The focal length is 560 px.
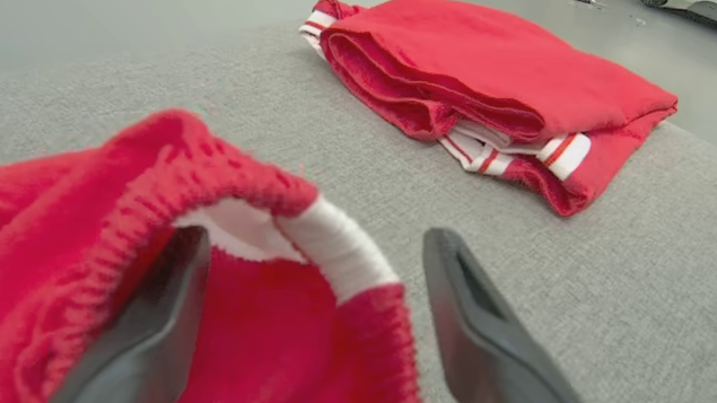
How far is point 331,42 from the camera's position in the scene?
33.4 cm

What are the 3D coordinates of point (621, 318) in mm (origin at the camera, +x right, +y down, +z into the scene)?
(105, 47, 231)

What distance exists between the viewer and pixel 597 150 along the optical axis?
1.045 ft

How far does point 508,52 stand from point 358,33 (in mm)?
98

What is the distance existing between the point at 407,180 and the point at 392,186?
11 mm

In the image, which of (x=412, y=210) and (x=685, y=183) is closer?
(x=412, y=210)

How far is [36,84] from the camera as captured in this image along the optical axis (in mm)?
265

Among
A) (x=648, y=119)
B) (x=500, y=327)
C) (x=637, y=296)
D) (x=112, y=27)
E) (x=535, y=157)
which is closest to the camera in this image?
(x=500, y=327)

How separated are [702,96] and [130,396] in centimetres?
191.9

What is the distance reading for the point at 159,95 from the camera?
0.277 meters

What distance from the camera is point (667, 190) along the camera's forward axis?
0.334 meters

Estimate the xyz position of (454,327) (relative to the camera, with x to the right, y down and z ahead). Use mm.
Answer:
(15, 20, 88)

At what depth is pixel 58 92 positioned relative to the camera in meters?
0.262

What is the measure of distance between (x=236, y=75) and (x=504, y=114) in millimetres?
149

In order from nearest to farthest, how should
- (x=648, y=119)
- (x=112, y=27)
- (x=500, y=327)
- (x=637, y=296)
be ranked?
(x=500, y=327), (x=637, y=296), (x=648, y=119), (x=112, y=27)

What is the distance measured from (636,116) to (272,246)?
341mm

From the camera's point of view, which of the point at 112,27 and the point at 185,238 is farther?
the point at 112,27

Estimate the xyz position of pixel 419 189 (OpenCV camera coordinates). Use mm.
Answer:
(28, -6, 263)

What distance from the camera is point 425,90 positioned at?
1.013 ft

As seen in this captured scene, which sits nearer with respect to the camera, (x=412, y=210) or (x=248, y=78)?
(x=412, y=210)

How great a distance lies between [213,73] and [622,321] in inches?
9.42

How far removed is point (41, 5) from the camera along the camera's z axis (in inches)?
21.49

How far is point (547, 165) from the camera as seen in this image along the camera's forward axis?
0.275 m
